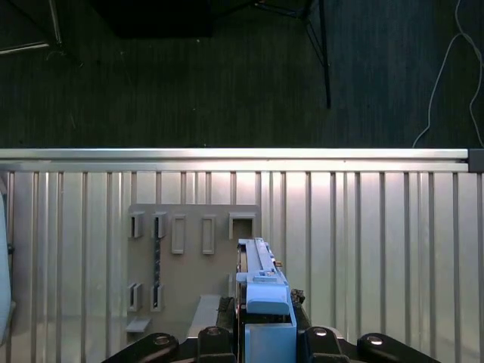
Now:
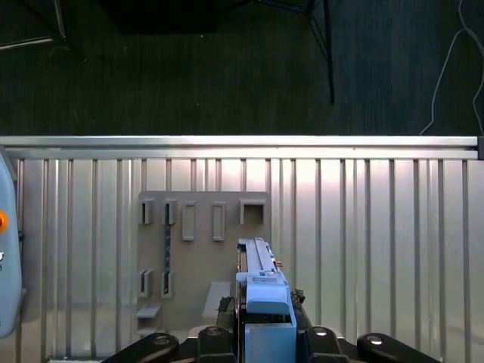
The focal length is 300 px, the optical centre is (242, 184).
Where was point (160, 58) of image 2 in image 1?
[157, 63]
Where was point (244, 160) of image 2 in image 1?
[234, 173]
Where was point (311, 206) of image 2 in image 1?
[301, 219]
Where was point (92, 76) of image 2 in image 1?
[89, 81]
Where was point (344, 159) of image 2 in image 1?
[334, 172]
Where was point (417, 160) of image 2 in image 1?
[407, 173]
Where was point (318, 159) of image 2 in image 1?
[309, 172]
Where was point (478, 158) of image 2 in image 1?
[468, 171]
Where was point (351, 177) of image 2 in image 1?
[341, 190]
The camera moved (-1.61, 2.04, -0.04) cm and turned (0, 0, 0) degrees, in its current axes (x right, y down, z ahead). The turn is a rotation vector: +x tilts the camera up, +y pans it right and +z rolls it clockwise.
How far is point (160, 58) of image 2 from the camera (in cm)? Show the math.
Same point in image 1: (157, 63)
Lens distortion: small
Corrected for the turn = (157, 63) rotated by (0, 0, 0) degrees = (157, 63)
Shift in y = 63 - 58 = 5 px, too small to triangulate
Estimated depth: about 129.5 cm
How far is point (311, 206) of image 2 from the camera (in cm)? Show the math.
Same point in image 1: (301, 219)
Lens distortion: small
Corrected for the turn = (301, 219) rotated by (0, 0, 0) degrees = (301, 219)
Shift in y = 219 - 206 = 13 px
Pixels from centre = 219 - 184 = 35 px
Depth = (focal length * move down - pixels from centre * move ahead) / shift = (300 * 2.04 - 35 * (-0.04)) / 13 = (612 - (-1.4)) / 13 = 613.4 / 13 = 47.2 cm
